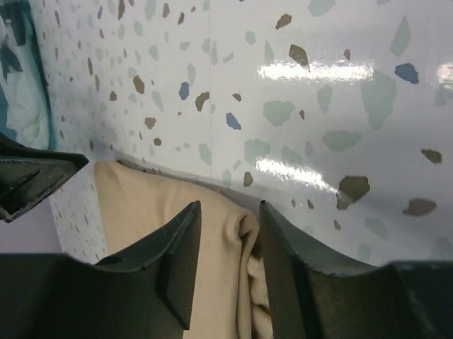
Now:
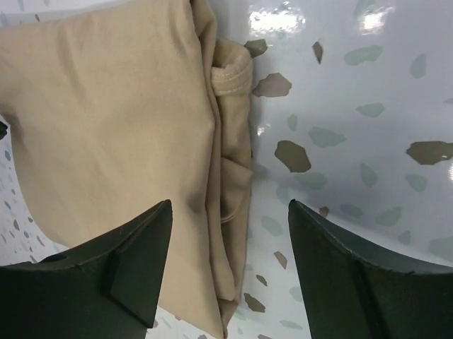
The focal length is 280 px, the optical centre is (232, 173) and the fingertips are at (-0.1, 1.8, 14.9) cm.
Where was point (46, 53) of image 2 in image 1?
[147, 200]
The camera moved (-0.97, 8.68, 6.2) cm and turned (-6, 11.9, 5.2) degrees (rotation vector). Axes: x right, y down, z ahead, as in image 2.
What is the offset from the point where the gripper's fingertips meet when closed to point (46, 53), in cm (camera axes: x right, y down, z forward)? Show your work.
Match in image 1: (147, 200)
Lens distortion: small
Without the rotation = (147, 200) rotated by (6, -11.9, -5.2) degrees = (81, 183)
Disparity in y = 183 - 53 = 130 px
Pixels from centre = 183 - 173 = 10 px
Depth = (focal length * move down - pixels from centre * move ahead) / disparity = (280 * 8.68 - 10 * 6.2) / 130 = (2430.4 - 62) / 130 = 2368.4 / 130 = 18.2 cm
Right of the camera: about -12.3 cm
Down from the camera: about -8.0 cm
Offset = (right, down, depth) - fingertips = (-12.3, -8.0, 18.2) - (-0.1, 1.8, 14.9) = (-12.2, -9.8, 3.3) cm
Is that point where the fingertips would close? no
